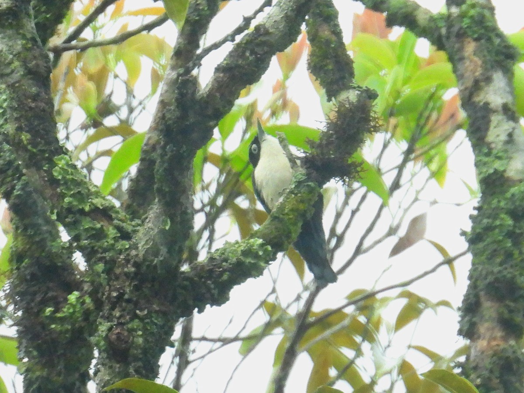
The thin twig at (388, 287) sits 0.804 m from the camera.
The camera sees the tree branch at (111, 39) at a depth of 0.758 m.
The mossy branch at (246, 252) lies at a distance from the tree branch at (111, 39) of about 0.234 m.
